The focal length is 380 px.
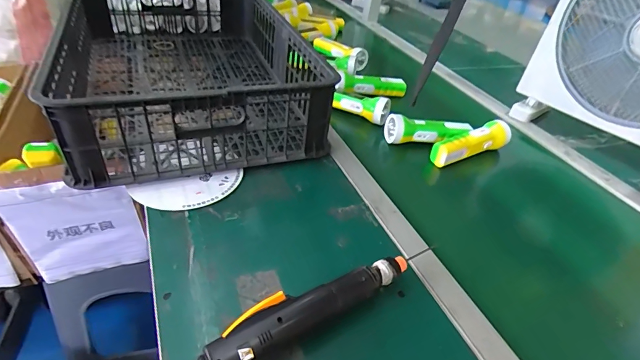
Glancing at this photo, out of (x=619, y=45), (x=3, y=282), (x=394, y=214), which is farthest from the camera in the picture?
(x=619, y=45)

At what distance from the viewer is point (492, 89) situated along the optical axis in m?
1.26

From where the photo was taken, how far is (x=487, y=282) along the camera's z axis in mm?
1027

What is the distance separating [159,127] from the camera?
65.9cm

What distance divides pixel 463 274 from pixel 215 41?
908mm

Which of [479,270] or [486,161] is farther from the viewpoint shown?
[479,270]

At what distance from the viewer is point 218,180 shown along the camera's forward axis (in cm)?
57.5

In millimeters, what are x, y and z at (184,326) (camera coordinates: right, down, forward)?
(-139, 150, 390)

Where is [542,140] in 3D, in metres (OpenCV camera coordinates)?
(0.467, -0.082, 0.801)

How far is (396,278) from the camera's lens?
0.45 metres

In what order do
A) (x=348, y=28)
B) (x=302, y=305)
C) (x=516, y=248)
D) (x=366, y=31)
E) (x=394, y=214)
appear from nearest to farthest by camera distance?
(x=302, y=305), (x=394, y=214), (x=516, y=248), (x=366, y=31), (x=348, y=28)

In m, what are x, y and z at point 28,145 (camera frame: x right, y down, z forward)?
(-0.416, -0.049, 0.543)

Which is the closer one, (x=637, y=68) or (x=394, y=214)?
(x=394, y=214)

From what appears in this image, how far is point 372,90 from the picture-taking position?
0.87 m

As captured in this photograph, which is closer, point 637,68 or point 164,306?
point 164,306

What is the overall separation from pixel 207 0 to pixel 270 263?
735 mm

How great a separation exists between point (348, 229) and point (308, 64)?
325 mm

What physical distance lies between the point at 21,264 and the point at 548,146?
1.01 m

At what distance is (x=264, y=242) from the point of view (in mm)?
502

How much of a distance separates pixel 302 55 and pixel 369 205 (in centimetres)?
32.5

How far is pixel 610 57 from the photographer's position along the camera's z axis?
734 mm

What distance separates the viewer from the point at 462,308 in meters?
0.43

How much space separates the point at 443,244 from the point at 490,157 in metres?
0.38
